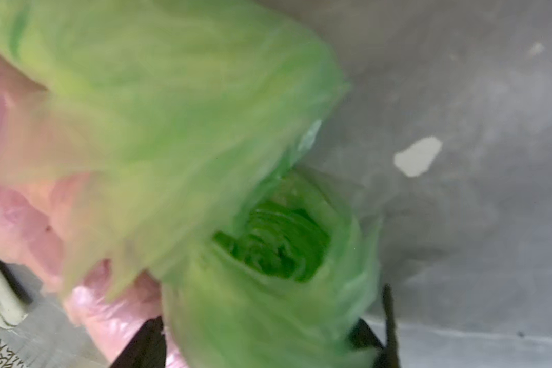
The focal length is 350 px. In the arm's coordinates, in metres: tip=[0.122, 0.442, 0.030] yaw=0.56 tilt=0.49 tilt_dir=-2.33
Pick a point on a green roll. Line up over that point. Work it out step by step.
Green roll: at (276, 310)
Going straight down, the gripper lands at: (249, 338)
Gap right in the picture ≈ 0.009 m
Gap up in the picture ≈ 0.028 m
Picture right, in the arm's axes = (cos(yaw), sin(yaw)) = (cos(0.56), sin(0.56)) = (0.847, 0.531)
Picture up, in the arm's axes = (-sin(yaw), cos(yaw)) = (-0.531, 0.847)
Move = gap right · picture right + gap up · picture up = 0.009 · (0.847, 0.531) + 0.028 · (-0.531, 0.847) = (-0.007, 0.028) m
Target = tip + move = (0.122, 0.442) + (-0.007, 0.028) = (0.115, 0.470) m
Length of the move = √((-0.007)² + 0.028²) = 0.029 m
Lined up before the move (within 0.02 m)? 0.029 ≥ 0.02, so no
